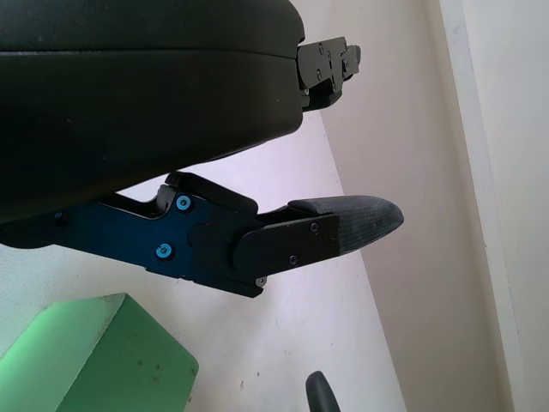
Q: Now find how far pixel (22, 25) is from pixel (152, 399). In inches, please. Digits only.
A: 4.2
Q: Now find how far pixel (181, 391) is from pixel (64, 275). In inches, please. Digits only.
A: 2.7
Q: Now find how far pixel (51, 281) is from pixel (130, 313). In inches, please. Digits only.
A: 2.0
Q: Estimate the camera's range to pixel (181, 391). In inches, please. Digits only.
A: 4.6
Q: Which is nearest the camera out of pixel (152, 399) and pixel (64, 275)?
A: pixel (152, 399)
